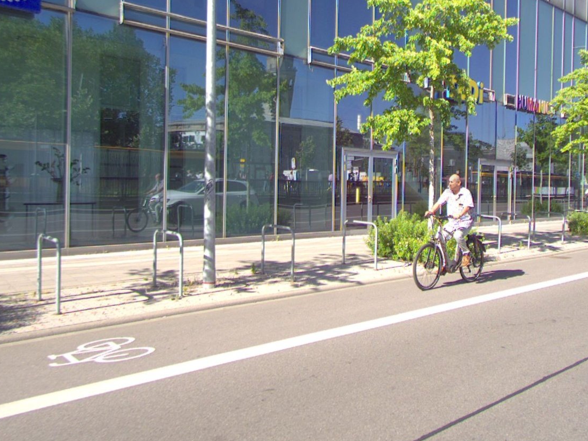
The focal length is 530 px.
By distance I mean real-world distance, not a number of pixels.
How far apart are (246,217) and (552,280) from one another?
30.7ft

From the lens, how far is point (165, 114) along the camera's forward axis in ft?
36.6

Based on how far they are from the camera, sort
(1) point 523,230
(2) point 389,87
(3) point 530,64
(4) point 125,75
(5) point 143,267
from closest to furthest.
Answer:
(5) point 143,267 < (4) point 125,75 < (2) point 389,87 < (1) point 523,230 < (3) point 530,64

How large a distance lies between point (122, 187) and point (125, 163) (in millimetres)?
2591

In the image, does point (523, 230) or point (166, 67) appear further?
point (523, 230)

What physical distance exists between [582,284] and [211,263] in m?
6.35

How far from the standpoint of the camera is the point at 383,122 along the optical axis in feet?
35.4

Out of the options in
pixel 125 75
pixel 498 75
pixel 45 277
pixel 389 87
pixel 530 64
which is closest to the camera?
pixel 45 277

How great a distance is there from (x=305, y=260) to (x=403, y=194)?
6.73 m

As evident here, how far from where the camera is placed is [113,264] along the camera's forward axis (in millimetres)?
9444

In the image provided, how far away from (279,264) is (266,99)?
275 inches

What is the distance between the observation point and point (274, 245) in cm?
1229

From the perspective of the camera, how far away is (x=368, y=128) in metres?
11.2

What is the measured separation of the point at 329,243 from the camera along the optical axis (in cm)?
1278

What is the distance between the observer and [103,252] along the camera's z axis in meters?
10.5

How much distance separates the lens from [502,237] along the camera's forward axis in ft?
47.2

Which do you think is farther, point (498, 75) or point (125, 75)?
point (498, 75)

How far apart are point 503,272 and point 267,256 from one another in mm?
4552

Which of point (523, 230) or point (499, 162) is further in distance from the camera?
point (499, 162)

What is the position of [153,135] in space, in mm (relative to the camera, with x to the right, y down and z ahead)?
(-3056, -1791, 11503)

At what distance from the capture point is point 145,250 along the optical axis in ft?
35.7

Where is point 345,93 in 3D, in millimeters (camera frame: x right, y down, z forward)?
(1166, -2728, 11659)

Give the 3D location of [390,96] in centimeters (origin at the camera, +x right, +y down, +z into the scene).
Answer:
(212, -261, 1142)
